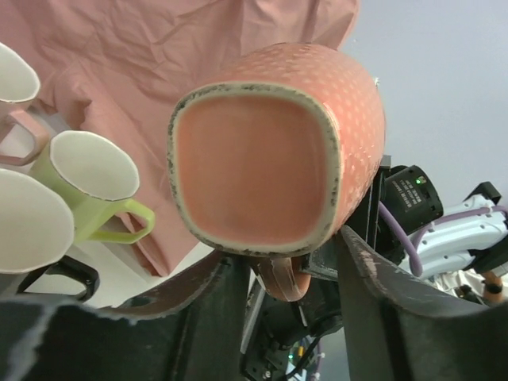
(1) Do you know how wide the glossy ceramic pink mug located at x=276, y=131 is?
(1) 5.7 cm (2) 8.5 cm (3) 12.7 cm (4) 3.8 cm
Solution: (1) 5.7 cm
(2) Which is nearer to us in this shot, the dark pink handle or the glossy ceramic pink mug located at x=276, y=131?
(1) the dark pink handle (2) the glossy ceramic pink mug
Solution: (2) the glossy ceramic pink mug
